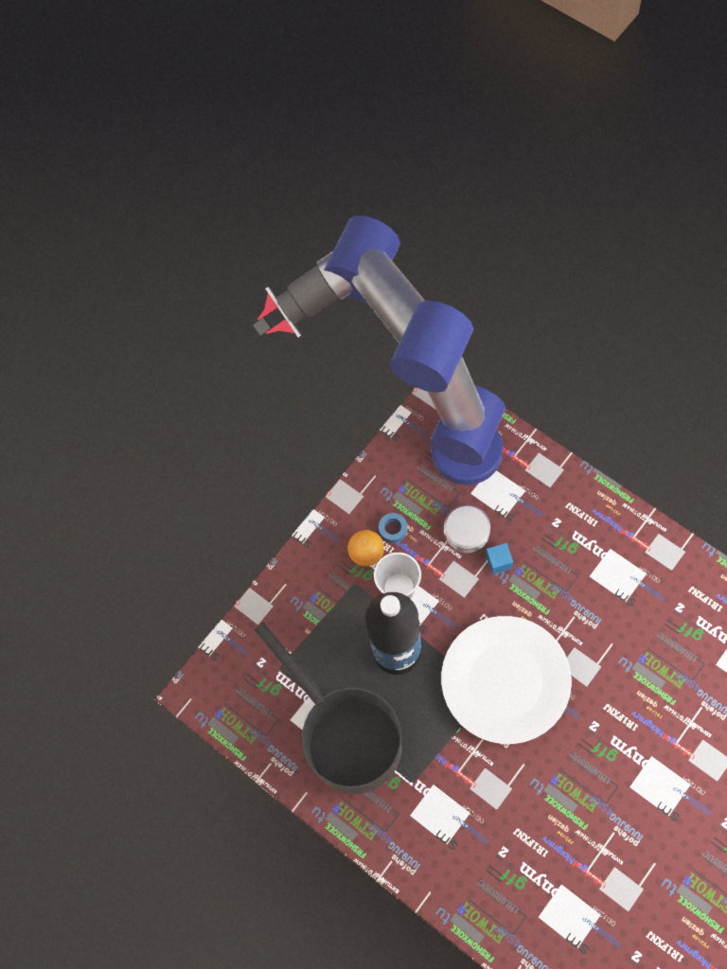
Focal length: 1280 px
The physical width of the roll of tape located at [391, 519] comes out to 0.05 m.
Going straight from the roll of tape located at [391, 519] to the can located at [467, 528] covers 0.14 m.
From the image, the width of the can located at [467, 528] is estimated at 0.08 m.
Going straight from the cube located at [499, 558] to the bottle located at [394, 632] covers 0.34 m.
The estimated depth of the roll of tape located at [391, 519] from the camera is 2.38 m.
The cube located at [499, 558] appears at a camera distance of 2.32 m.
